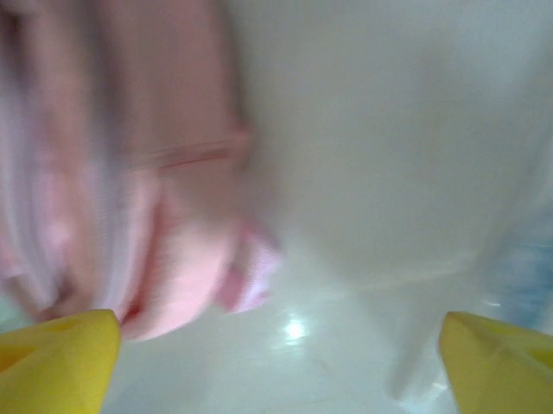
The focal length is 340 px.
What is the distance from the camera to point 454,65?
0.460 ft

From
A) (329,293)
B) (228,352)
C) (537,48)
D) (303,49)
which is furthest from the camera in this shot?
(228,352)

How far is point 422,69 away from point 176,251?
13.6cm

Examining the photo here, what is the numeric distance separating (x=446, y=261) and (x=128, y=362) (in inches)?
12.67

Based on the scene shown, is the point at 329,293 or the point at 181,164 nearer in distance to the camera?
the point at 181,164

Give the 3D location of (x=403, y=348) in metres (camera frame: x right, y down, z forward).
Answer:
(0.076, 0.084, 0.198)

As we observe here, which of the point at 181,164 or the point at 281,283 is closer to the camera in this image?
the point at 181,164

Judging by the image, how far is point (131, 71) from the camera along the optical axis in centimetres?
13.8

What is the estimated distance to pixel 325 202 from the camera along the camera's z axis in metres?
0.187

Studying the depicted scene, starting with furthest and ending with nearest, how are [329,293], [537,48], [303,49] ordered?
[329,293] → [303,49] → [537,48]

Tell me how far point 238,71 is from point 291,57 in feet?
0.103

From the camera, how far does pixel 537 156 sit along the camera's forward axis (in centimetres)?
13.8

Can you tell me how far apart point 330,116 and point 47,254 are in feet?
0.522

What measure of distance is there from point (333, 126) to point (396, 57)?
0.041 m

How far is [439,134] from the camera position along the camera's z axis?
15.2 cm

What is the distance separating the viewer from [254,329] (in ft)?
0.809

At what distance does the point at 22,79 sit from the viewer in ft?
0.443

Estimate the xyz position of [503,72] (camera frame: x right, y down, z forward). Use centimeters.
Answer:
(9.2, -5.4, 13.4)

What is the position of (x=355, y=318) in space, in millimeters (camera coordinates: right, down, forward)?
(50, 69, 205)

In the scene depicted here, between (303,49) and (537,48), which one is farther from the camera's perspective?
(303,49)

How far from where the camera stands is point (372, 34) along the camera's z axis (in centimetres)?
15.0

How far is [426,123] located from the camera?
15.2 cm

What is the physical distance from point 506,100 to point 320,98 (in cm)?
7.9
